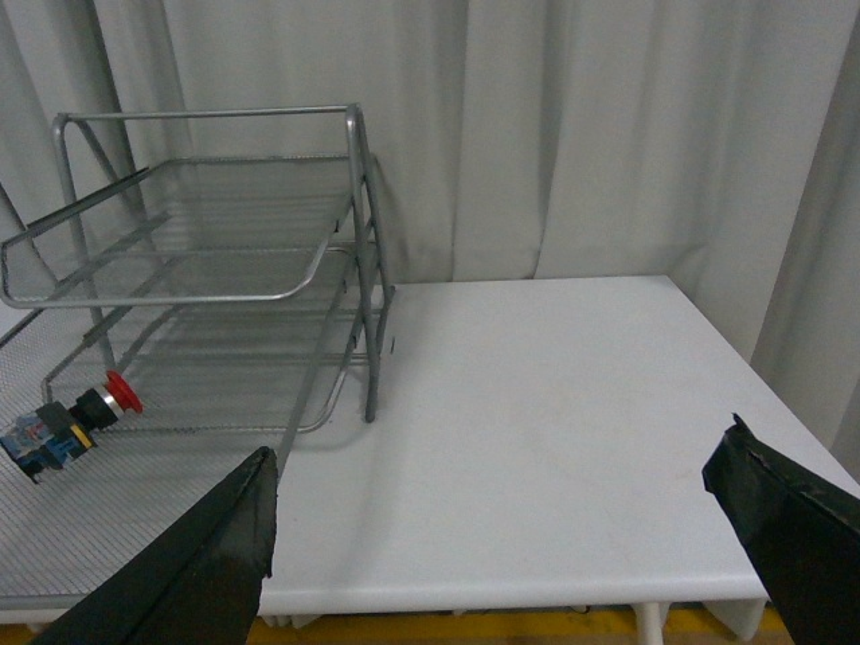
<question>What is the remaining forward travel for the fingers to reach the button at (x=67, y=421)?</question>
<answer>195 mm</answer>
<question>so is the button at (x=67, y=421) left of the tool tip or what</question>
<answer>Yes</answer>
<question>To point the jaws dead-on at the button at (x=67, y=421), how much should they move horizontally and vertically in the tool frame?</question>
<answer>248 mm left; 158 mm down</answer>
